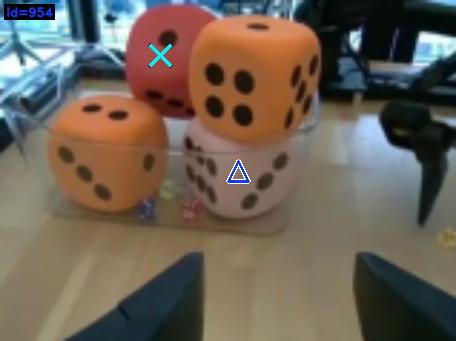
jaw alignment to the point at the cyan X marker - 3.0 in left, then 1.7 in up
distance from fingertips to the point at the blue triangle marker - 9.7 in
